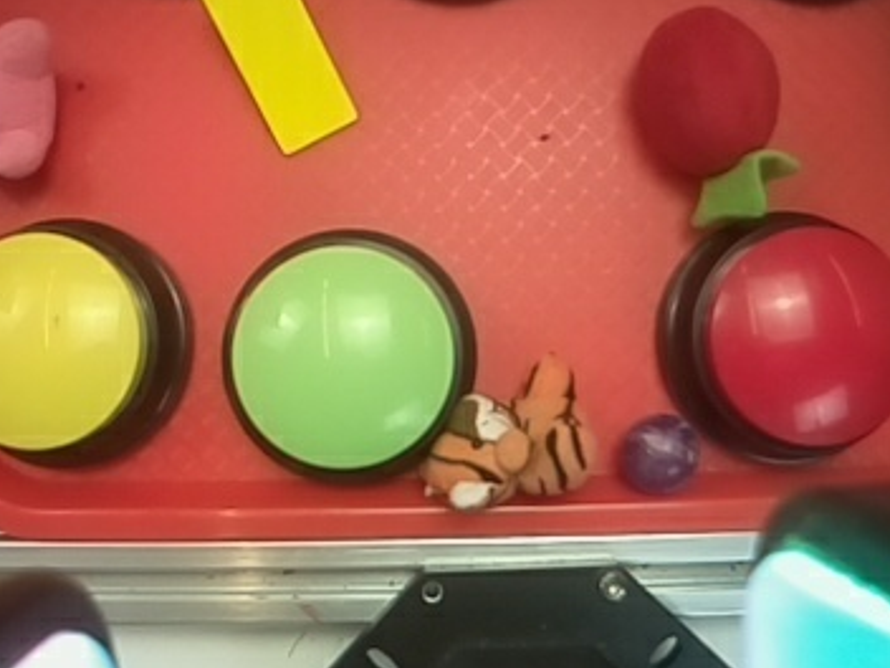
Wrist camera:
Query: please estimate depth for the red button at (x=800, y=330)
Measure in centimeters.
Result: 26.5
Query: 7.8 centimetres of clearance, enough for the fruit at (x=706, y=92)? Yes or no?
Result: yes
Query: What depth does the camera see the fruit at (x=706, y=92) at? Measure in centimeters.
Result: 26.2
